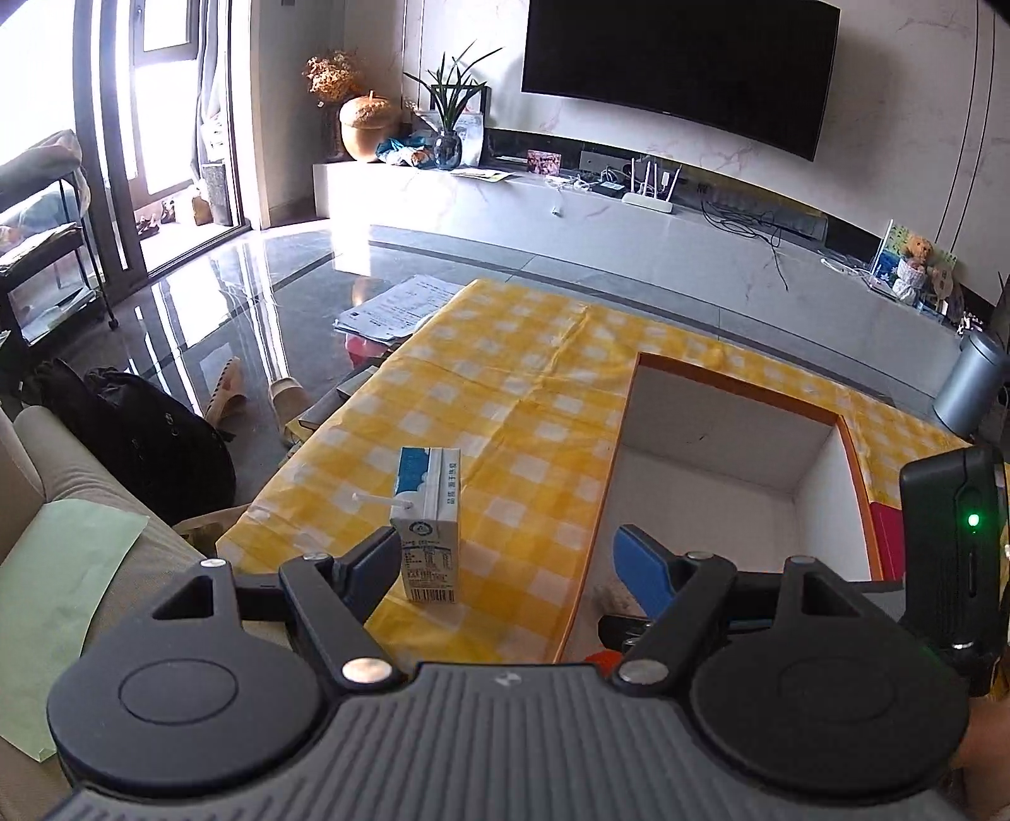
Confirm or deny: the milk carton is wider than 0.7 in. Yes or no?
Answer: Yes.
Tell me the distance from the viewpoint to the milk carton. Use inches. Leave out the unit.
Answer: 10.7
